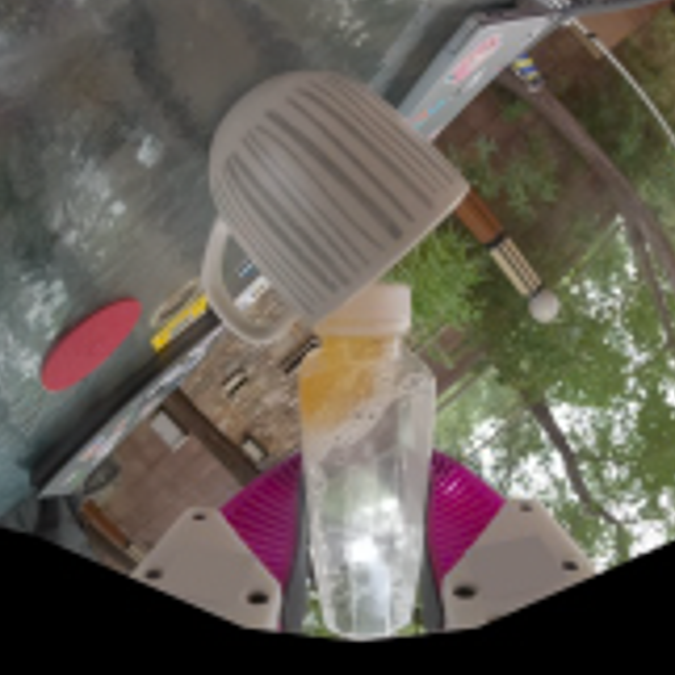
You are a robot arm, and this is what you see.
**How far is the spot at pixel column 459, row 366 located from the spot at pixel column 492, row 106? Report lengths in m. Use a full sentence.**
Measured in 3D, the distance from the spot at pixel column 459, row 366 to the spot at pixel column 492, row 106 is 2.408 metres.

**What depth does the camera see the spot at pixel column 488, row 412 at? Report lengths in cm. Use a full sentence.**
Seen from the camera, the spot at pixel column 488, row 412 lies at a depth of 334.1 centimetres.

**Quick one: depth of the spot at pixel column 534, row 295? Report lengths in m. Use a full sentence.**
The camera sees the spot at pixel column 534, row 295 at a depth of 2.310 metres.

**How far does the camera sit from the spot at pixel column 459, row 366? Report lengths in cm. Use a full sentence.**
In camera coordinates, the spot at pixel column 459, row 366 has a depth of 320.0 centimetres.

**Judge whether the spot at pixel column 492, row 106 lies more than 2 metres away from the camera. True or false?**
True.

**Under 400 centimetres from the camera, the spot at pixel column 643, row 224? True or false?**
True.

